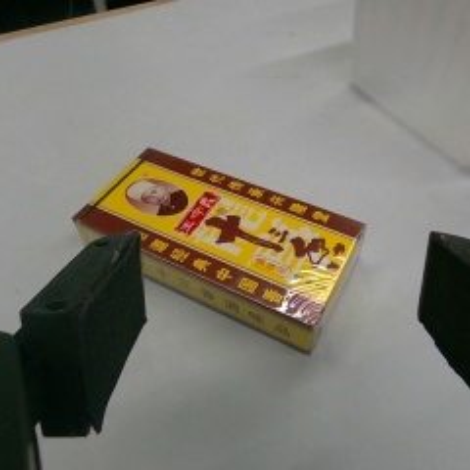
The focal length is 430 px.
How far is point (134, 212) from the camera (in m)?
0.200
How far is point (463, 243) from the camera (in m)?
0.093
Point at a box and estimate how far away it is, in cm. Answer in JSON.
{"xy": [247, 249], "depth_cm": 18.3}
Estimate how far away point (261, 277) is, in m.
0.174
